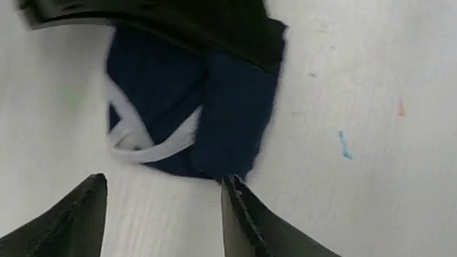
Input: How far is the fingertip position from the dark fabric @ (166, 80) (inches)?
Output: ~4.3 inches.
